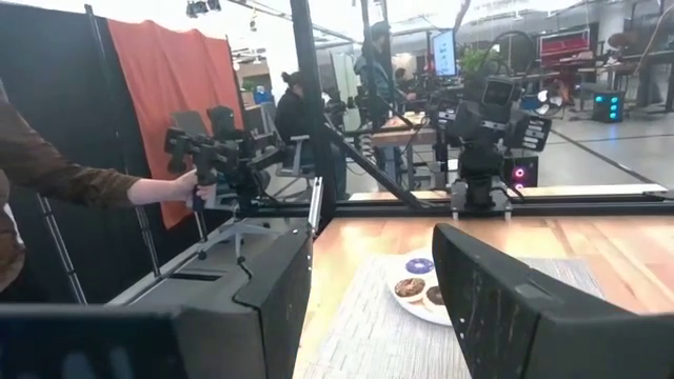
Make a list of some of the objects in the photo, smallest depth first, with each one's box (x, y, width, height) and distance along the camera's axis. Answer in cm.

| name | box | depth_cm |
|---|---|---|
| gray woven placemat | [296, 257, 306, 122] | 45.0 |
| donut | [394, 278, 31, 24] | 50.2 |
| white plate | [386, 250, 66, 76] | 56.0 |
| donut | [405, 258, 29, 17] | 56.6 |
| black curtain | [0, 4, 197, 299] | 182.7 |
| orange cloth | [108, 20, 135, 208] | 249.3 |
| black computer tower | [592, 91, 33, 32] | 448.8 |

